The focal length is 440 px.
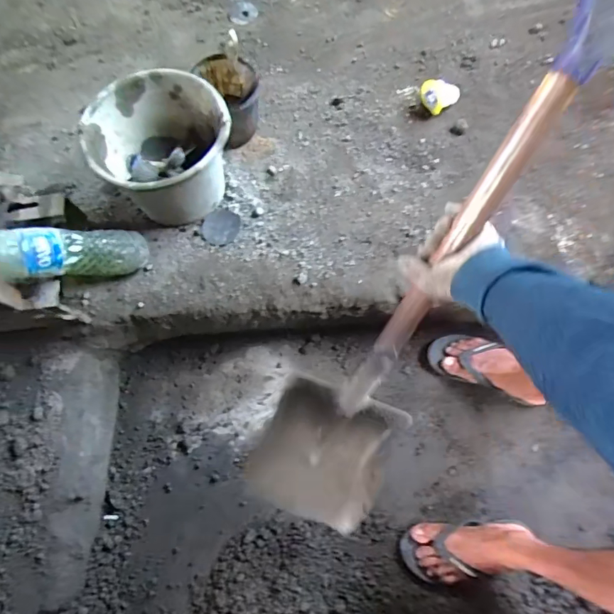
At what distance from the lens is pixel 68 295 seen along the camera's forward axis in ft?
2.767

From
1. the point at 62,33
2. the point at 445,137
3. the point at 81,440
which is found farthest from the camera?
the point at 62,33

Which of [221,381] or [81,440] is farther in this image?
[221,381]

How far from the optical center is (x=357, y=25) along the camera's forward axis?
109.4 centimetres

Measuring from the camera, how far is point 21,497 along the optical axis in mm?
819

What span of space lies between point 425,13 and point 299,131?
1.515ft

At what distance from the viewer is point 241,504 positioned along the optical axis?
929 mm

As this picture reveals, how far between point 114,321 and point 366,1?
0.978m

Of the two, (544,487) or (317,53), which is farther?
(317,53)

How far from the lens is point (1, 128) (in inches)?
40.91

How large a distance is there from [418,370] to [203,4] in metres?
1.037

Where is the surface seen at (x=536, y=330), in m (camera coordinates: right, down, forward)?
(0.187, 0.019, 0.364)

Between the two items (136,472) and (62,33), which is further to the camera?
(62,33)

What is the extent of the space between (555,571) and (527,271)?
1.902 feet

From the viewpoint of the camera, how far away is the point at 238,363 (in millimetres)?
1022

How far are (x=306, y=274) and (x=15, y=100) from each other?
842 mm

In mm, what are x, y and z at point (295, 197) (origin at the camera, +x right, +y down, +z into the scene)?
(-25, -233, 948)

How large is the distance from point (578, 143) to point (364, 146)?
447 millimetres

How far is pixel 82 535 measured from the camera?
0.859m

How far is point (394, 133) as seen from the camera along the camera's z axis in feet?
3.262

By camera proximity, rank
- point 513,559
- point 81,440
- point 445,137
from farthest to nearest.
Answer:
point 445,137
point 81,440
point 513,559

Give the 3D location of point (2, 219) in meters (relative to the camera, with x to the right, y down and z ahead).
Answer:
(-0.557, -0.159, 0.814)

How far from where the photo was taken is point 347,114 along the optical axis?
40.20 inches
